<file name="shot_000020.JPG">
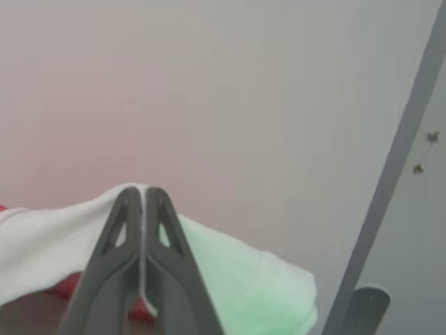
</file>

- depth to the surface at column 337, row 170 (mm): 376
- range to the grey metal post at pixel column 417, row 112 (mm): 402
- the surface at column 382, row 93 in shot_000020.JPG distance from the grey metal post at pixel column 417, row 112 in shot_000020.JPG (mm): 51
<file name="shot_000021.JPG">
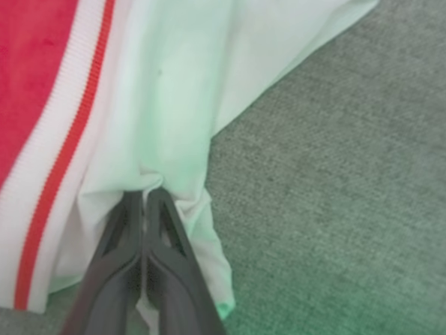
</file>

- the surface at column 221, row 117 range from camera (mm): 90
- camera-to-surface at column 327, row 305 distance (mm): 91
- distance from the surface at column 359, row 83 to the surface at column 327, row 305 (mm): 51
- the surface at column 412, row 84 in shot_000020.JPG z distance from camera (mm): 387
